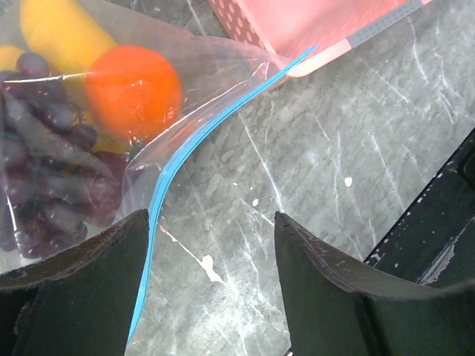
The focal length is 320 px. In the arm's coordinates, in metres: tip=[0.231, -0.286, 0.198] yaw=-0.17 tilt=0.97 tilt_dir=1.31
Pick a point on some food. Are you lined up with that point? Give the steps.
Food: at (133, 93)
Spot straight below the gripper: (194, 210)
Error right in the image ≈ -0.049 m
Error up in the image ≈ 0.087 m
Image right, in the arm's axes = (cos(yaw), sin(yaw)) = (cos(-0.17), sin(-0.17)) = (0.986, -0.169)
Image up, in the arm's axes = (-sin(yaw), cos(yaw)) = (0.169, 0.986)
Move = error right × image right + error up × image up = -0.049 × (0.986, -0.169) + 0.087 × (0.169, 0.986) = (-0.034, 0.094) m
Target = tip + move = (0.231, -0.286) + (-0.034, 0.094) = (0.197, -0.192) m
Length of the move = √((-0.034)² + 0.094²) = 0.100 m
Lined up (within 0.02 m)? 0.100 ≥ 0.02, so no
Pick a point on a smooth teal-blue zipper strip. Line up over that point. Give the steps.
Smooth teal-blue zipper strip: at (165, 179)
Spot straight below the gripper: (194, 210)
Error right in the image ≈ -0.023 m
Error up in the image ≈ 0.019 m
Image right, in the arm's axes = (cos(yaw), sin(yaw)) = (cos(-0.17), sin(-0.17)) = (0.986, -0.169)
Image up, in the arm's axes = (-sin(yaw), cos(yaw)) = (0.169, 0.986)
Move = error right × image right + error up × image up = -0.023 × (0.986, -0.169) + 0.019 × (0.169, 0.986) = (-0.019, 0.023) m
Target = tip + move = (0.231, -0.286) + (-0.019, 0.023) = (0.212, -0.263) m
Length of the move = √((-0.019)² + 0.023²) = 0.030 m
Already lined up (within 0.02 m)? 0.030 ≥ 0.02, so no
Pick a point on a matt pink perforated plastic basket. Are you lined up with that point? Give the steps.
Matt pink perforated plastic basket: at (286, 26)
Spot straight below the gripper: (194, 210)
Error right in the image ≈ 0.096 m
Error up in the image ≈ 0.200 m
Image right, in the arm's axes = (cos(yaw), sin(yaw)) = (cos(-0.17), sin(-0.17)) = (0.986, -0.169)
Image up, in the arm's axes = (-sin(yaw), cos(yaw)) = (0.169, 0.986)
Move = error right × image right + error up × image up = 0.096 × (0.986, -0.169) + 0.200 × (0.169, 0.986) = (0.128, 0.181) m
Target = tip + move = (0.231, -0.286) + (0.128, 0.181) = (0.359, -0.105) m
Length of the move = √(0.128² + 0.181²) = 0.222 m
Lined up (within 0.02 m)? 0.222 ≥ 0.02, so no
